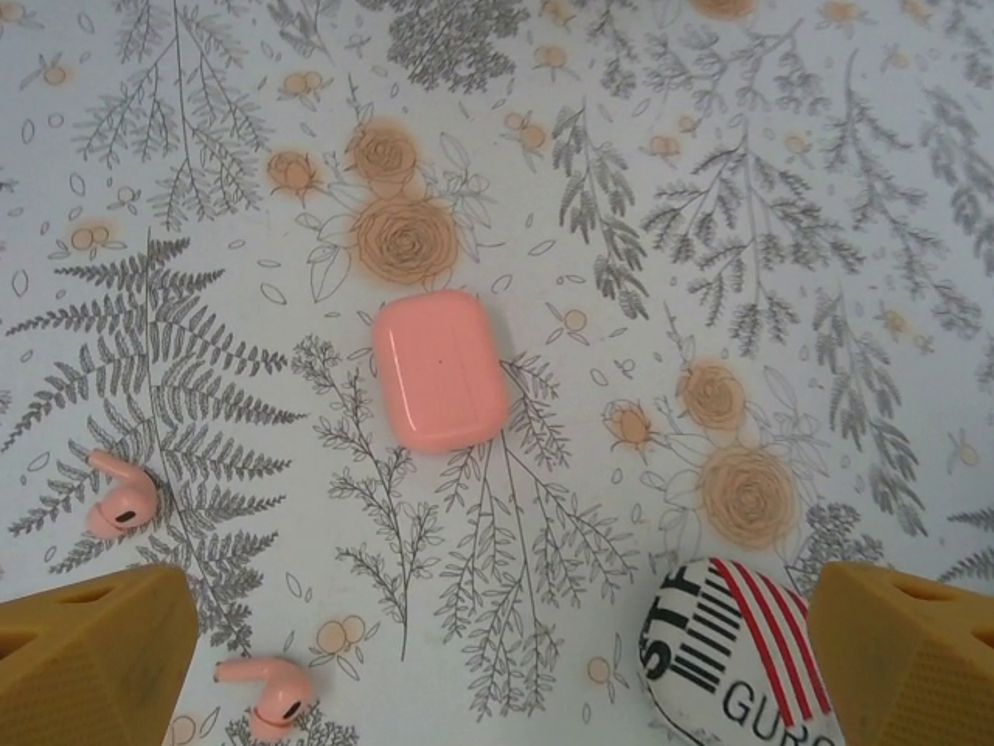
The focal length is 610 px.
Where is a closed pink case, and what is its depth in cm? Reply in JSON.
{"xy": [441, 372], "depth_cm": 22.0}
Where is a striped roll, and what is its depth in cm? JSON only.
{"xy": [746, 655], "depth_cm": 19.5}
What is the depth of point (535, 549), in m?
0.226
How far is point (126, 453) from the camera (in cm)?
21.7
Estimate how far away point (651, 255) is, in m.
0.268
